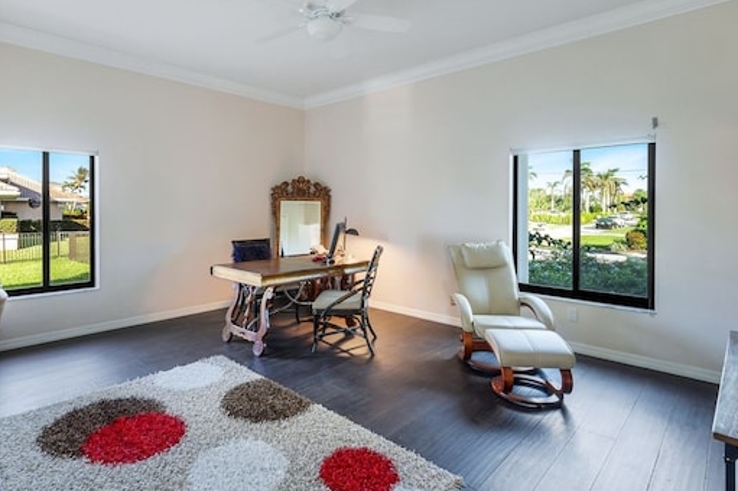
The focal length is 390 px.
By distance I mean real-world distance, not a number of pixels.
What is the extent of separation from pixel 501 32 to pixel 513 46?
285 millimetres

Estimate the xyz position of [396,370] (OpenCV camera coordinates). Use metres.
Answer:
(0.21, 1.04, 3.42)

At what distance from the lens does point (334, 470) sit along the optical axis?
2080mm

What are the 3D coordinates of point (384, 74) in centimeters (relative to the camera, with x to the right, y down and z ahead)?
(19, -223, 500)

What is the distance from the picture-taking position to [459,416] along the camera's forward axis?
8.94 ft

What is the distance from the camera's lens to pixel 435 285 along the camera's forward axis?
193 inches

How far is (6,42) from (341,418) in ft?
14.7

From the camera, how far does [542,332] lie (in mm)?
3174

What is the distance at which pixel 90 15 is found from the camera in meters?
3.16

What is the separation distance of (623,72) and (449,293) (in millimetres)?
2727

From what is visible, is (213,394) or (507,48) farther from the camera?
(507,48)

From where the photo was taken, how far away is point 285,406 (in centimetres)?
270

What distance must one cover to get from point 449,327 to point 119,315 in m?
3.78

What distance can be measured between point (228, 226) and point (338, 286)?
1750mm

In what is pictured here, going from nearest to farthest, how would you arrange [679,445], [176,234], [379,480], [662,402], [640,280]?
1. [379,480]
2. [679,445]
3. [662,402]
4. [640,280]
5. [176,234]

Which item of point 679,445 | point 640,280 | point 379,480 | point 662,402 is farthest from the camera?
point 640,280

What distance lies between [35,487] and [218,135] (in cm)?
418

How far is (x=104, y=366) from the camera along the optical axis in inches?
127

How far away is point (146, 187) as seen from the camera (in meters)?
4.38

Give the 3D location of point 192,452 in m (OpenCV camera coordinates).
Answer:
(-0.98, 1.14, 2.15)

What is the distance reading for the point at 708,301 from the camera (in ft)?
11.1

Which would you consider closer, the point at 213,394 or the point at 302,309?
the point at 213,394
